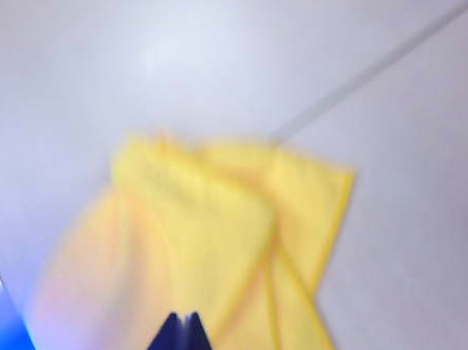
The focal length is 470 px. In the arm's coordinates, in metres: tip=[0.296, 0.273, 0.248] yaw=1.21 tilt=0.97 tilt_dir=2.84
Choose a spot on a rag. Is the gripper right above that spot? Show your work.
Rag: pixel (222, 251)
Spot straight below the gripper: (244, 338)
Error right in the picture ≈ -0.013 m
Error up in the picture ≈ 0.049 m
Picture right, in the arm's axes = (cos(yaw), sin(yaw)) = (cos(1.21), sin(1.21)) = (0.353, 0.936)
Picture up, in the arm's axes = (-sin(yaw), cos(yaw)) = (-0.936, 0.353)
Move = error right × picture right + error up × picture up = -0.013 × (0.353, 0.936) + 0.049 × (-0.936, 0.353) = (-0.050, 0.005) m
Goal = tip + move = (0.296, 0.273) + (-0.050, 0.005) = (0.246, 0.278) m
Length of the move = √((-0.050)² + 0.005²) = 0.050 m
Lined up (within 0.02 m)? 0.050 ≥ 0.02, so no
